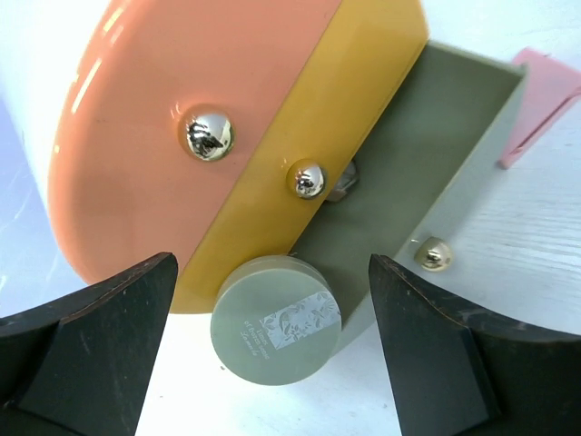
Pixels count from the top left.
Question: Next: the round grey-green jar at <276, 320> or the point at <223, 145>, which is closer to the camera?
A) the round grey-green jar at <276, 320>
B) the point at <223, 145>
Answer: B

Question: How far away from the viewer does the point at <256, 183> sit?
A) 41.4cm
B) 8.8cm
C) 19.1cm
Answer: C

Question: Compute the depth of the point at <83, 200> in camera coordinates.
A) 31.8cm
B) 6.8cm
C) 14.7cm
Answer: C

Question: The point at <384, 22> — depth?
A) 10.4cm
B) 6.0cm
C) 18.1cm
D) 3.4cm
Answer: C

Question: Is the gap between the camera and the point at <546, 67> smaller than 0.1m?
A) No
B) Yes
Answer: A

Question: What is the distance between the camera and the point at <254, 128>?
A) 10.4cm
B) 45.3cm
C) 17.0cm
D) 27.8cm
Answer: C

